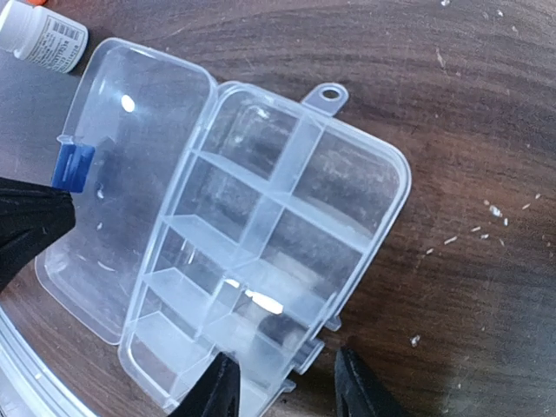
i need the depth for pixel (69, 248)
I need it in cm.
About 14.3 centimeters.
depth of pixel (379, 322)
I need it in cm.
About 9.0 centimeters.
Please tell me the depth of pixel (195, 54) as seen from the camera. I need it in cm.
About 11.0 centimeters.
What's the depth of pixel (251, 138) in this frame? I need it in cm.
About 10.2 centimeters.
